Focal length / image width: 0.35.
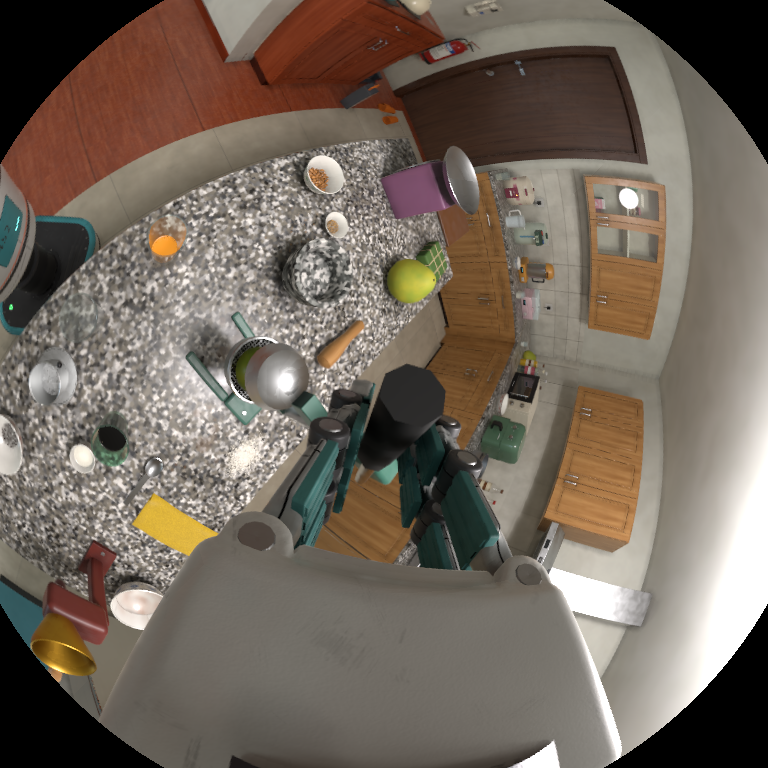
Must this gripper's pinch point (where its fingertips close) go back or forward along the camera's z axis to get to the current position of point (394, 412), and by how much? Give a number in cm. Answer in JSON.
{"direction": "back", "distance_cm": 5.3}

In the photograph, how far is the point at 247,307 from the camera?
510 millimetres

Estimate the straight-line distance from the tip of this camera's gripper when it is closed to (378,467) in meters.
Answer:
0.03

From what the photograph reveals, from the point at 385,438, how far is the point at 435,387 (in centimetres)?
3.1

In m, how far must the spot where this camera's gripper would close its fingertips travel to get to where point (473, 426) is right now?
1.88

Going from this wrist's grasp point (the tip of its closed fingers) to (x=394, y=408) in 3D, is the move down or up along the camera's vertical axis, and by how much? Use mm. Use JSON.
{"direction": "up", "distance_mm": 22}

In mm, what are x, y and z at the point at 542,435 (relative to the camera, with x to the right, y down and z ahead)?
(1503, 488, 2191)

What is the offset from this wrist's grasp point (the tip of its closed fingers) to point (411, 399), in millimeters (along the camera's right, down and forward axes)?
(9, -25, -50)

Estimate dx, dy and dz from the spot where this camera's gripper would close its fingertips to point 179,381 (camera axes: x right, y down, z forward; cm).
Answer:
(-41.0, -3.6, 27.9)

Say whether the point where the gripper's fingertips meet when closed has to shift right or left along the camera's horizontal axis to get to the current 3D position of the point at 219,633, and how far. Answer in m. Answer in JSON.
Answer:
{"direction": "left", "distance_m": 0.025}

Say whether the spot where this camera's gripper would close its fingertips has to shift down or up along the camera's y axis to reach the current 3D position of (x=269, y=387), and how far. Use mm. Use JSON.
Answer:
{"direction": "up", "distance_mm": 26}

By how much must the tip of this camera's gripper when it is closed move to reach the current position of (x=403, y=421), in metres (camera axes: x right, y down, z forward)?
(0.006, -0.018, -0.054)

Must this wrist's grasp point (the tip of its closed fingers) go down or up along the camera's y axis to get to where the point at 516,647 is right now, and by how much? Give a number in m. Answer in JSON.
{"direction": "down", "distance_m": 0.016}

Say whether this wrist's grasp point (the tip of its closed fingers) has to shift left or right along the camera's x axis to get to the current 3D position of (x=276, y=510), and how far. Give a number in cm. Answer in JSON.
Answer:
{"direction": "left", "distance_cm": 2.8}

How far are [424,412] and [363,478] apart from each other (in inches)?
7.32

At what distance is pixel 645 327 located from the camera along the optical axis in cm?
153.5

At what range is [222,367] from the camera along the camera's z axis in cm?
49.4

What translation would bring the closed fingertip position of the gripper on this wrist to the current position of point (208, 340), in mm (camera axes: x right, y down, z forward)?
(-360, -119, 313)

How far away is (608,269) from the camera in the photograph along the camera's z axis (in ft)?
4.92
